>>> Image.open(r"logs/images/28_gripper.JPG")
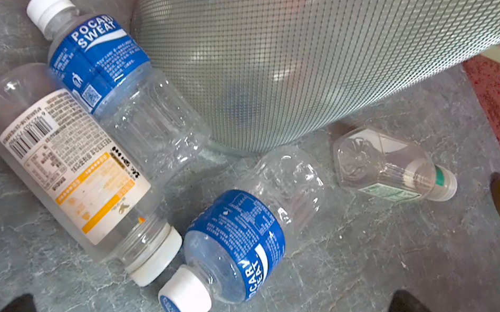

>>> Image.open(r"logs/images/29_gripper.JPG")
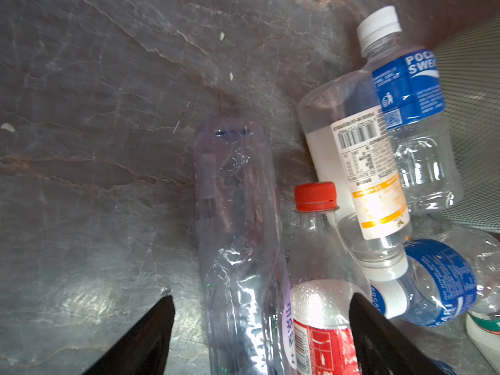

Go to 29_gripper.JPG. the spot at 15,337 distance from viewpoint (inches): 4.9
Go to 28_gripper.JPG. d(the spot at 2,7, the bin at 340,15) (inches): 10.3
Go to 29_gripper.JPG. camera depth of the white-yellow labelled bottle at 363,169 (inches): 5.6
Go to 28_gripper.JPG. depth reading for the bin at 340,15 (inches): 7.3
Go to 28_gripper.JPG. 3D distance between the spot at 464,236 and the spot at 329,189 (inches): 9.5
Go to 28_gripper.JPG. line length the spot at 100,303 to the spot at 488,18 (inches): 10.7
